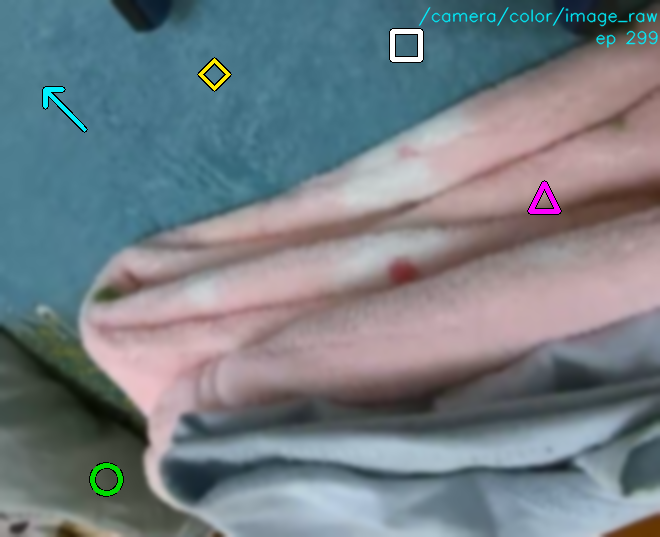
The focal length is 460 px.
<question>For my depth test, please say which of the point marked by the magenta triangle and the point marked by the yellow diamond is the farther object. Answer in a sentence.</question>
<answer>For the point marked by the magenta triangle versus the point marked by the yellow diamond, the deeper object is the point marked by the yellow diamond.</answer>
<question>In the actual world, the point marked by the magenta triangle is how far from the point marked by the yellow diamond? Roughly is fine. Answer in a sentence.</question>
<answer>The straight-line distance between the point marked by the magenta triangle and the point marked by the yellow diamond is 102mm.</answer>
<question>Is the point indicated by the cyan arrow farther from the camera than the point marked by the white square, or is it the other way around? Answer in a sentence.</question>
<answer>Comparing the point marked by the white square and the point indicated by the cyan arrow, the more distant object is the point indicated by the cyan arrow.</answer>
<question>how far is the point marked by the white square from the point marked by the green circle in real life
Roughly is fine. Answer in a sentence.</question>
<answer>As the crow flies, the point marked by the green circle to the point marked by the white square is 416mm.</answer>
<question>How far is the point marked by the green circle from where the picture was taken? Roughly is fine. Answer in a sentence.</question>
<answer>The depth at the point marked by the green circle is 351mm.</answer>
